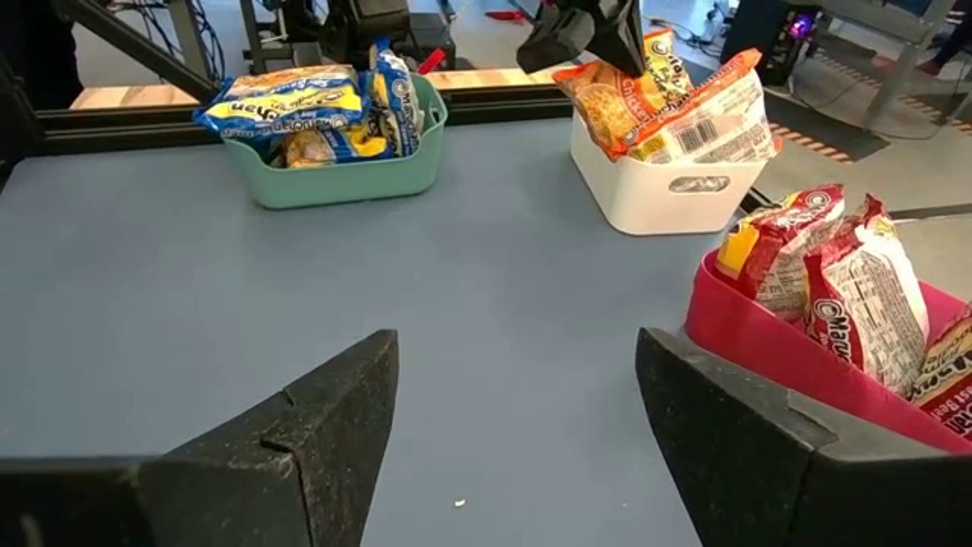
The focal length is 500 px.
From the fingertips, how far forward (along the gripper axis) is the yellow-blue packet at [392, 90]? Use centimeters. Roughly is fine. 38 cm
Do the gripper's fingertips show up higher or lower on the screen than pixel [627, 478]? higher
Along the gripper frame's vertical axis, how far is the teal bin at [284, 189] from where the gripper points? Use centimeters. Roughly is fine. down: 3 cm
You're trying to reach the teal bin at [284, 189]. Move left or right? left
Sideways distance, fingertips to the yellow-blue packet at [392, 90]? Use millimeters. left: 91 mm
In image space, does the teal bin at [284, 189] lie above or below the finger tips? above
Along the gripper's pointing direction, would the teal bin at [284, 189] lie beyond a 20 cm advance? yes
